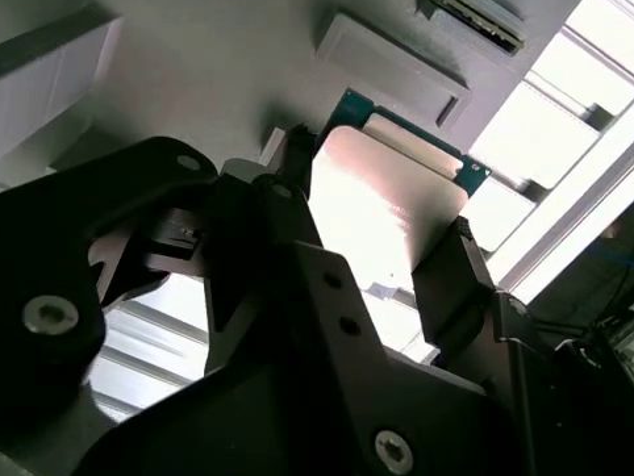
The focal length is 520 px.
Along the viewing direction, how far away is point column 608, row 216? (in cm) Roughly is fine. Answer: 23 cm
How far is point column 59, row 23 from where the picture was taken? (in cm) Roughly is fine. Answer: 17 cm
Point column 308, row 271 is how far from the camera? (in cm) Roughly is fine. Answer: 9 cm
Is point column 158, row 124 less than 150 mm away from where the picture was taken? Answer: No
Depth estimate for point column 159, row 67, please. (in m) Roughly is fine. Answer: 0.20 m
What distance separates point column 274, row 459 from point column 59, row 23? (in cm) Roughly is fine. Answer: 16 cm
